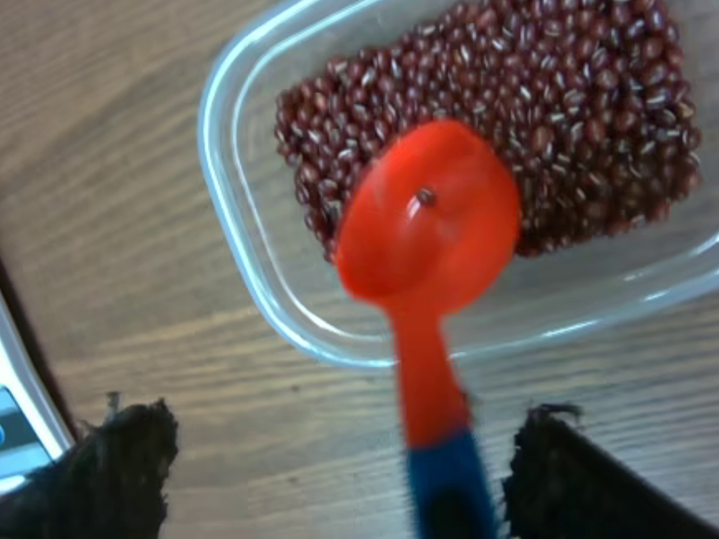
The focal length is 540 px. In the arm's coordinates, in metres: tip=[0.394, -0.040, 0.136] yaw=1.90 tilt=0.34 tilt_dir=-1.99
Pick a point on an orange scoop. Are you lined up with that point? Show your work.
Orange scoop: at (428, 233)
Going straight down, the gripper lands at: (433, 255)
Error right in the image ≈ 0.005 m
Error up in the image ≈ 0.025 m
Image right, in the arm's axes = (cos(yaw), sin(yaw)) = (cos(1.90), sin(1.90)) = (-0.323, 0.946)
Image up, in the arm's axes = (-sin(yaw), cos(yaw)) = (-0.946, -0.323)
Move = error right * image right + error up * image up = 0.005 * (-0.323, 0.946) + 0.025 * (-0.946, -0.323) = (-0.025, -0.003) m
Target = tip + move = (0.394, -0.040) + (-0.025, -0.003) = (0.369, -0.043) m
Length of the move = sqrt((-0.025)^2 + (-0.003)^2) = 0.025 m
Lined up (within 0.02 m)? 0.025 >= 0.02, so no
